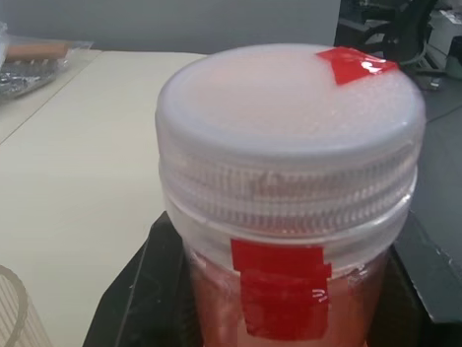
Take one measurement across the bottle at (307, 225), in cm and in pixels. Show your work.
Actual span: about 3.5 cm
Endpoints: (174, 225), (402, 225)
Apparent span = 402 - 174 = 228 px
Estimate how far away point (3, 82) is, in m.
0.465
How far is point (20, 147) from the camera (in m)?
0.397
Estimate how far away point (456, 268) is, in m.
0.060
